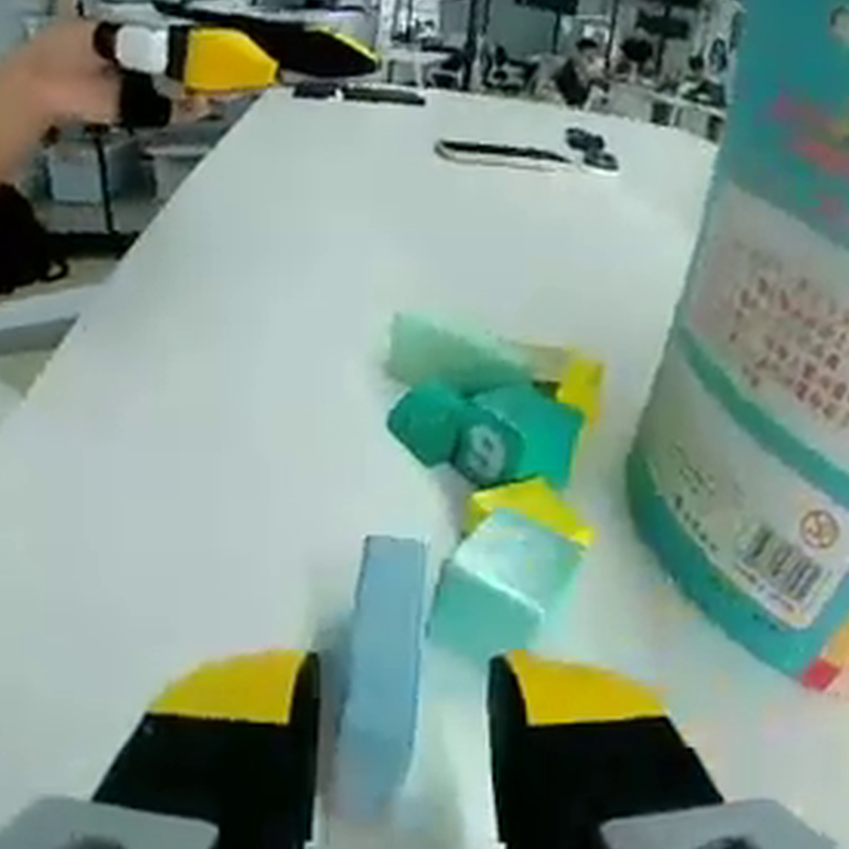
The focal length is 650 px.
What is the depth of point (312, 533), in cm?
19.5
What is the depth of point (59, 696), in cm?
13.0
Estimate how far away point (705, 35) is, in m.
5.053
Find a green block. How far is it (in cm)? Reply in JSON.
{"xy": [429, 422], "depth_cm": 23.4}
